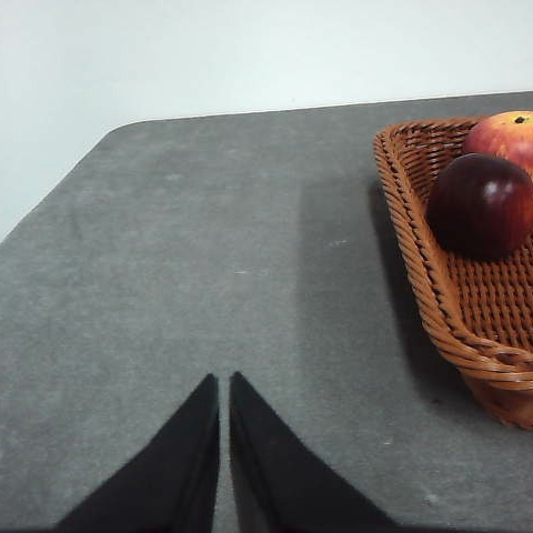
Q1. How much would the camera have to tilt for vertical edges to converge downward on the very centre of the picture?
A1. 57 degrees

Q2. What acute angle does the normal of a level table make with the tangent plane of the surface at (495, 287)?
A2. 89 degrees

